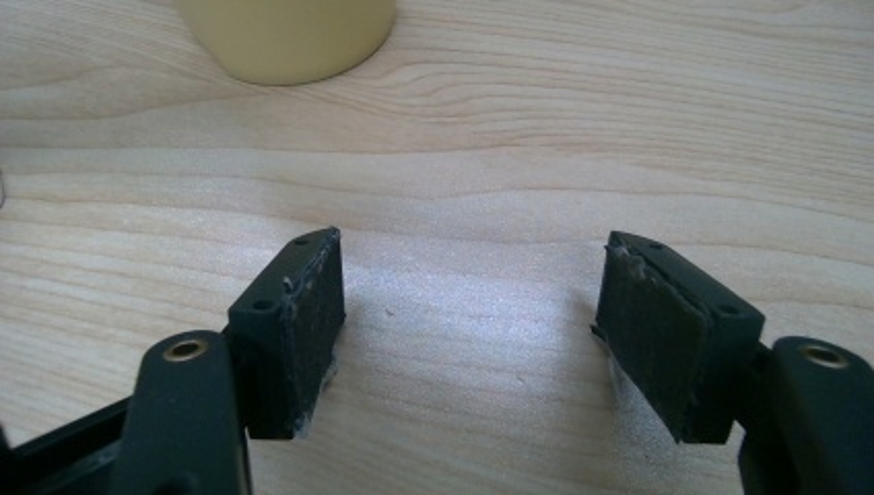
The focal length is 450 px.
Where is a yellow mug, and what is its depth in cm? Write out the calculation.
Pixel: (281, 42)
Edge pixels: (200, 42), (382, 42)
Apparent size = 382 − 200 = 182 px
Actual size ≈ 5.6 cm
Distance from the camera = focal length × actual size / apparent size = 450 × 5.6 / 182 = 13.8 cm
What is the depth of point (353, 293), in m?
0.11
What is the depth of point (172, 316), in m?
0.11
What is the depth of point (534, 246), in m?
0.12
